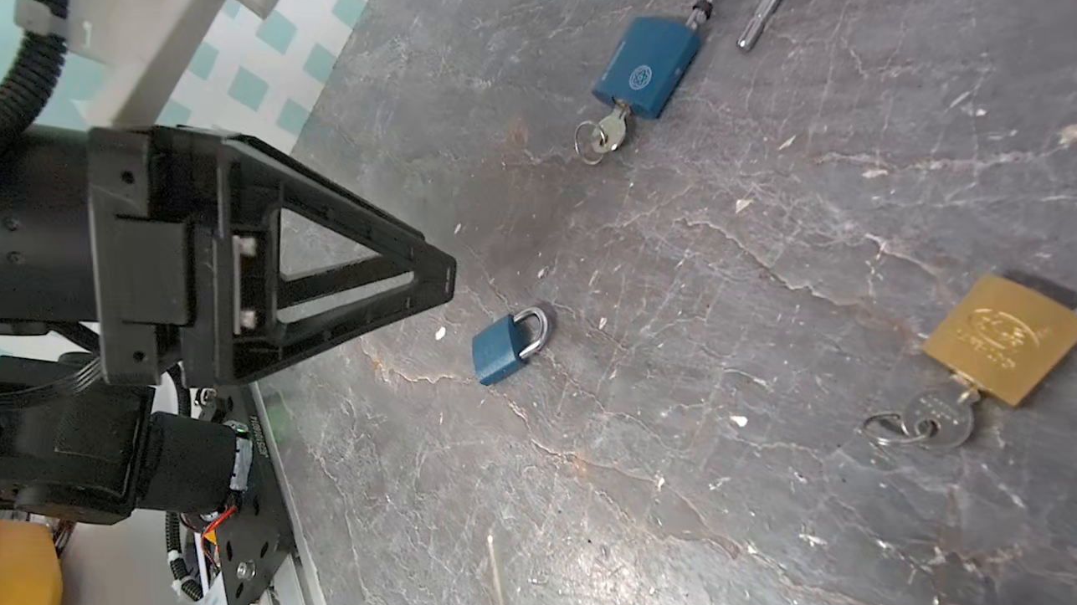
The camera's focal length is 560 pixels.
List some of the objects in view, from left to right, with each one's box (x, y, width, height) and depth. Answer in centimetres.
- blue padlock: [473, 307, 78, 79], 26.0 cm
- silver key: [575, 103, 55, 62], 26.1 cm
- silver key: [900, 387, 79, 62], 14.8 cm

